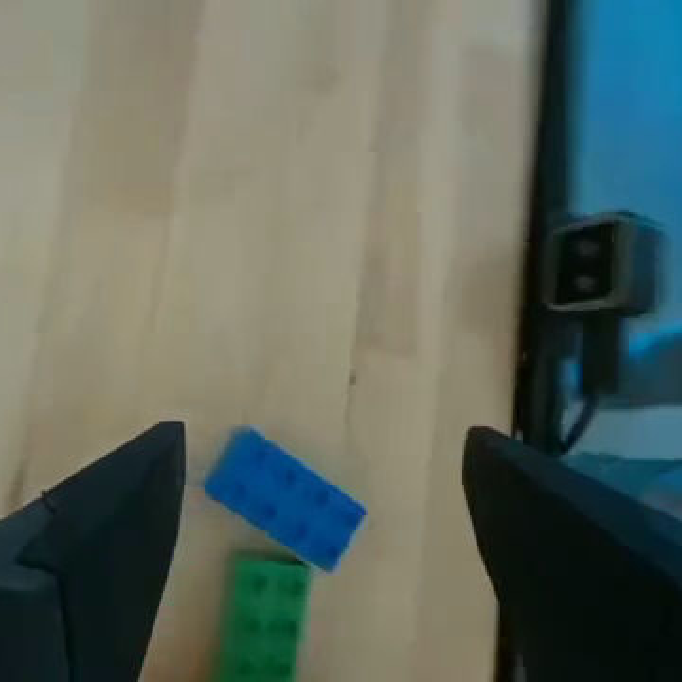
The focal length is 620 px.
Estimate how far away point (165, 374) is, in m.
0.279
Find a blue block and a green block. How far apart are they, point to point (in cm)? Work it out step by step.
Blue block: pixel (285, 497), depth ≈ 26.7 cm
Green block: pixel (266, 610), depth ≈ 25.8 cm
Offset across the image ≈ 4.7 cm
Depth offset = 26.7 − 25.8 = 0.9 cm
Straight-line distance = √(offset across the image² + depth offset²) = √(4.7² + 0.9²) = 4.8 cm
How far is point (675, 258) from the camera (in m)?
0.401
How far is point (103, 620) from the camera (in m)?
0.069
